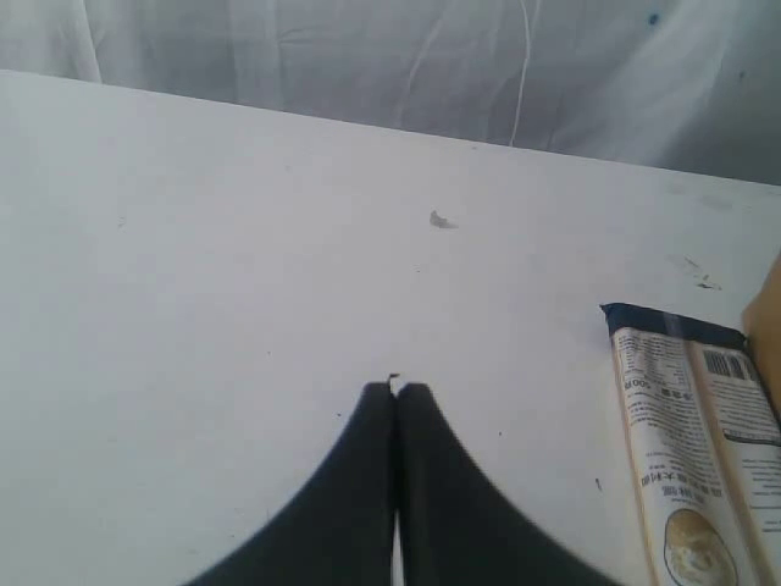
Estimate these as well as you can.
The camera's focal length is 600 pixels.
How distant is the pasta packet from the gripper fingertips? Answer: 9.9 in
